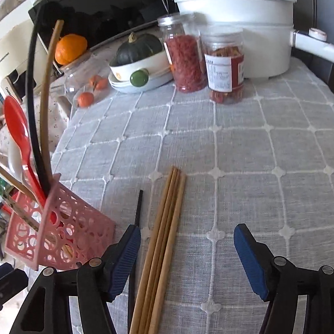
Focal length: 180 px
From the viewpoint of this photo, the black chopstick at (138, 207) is 8 inches away.
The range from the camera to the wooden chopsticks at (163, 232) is 6 inches.
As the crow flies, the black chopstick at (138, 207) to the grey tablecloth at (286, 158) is 7 inches.
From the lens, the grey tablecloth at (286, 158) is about 7 inches away.
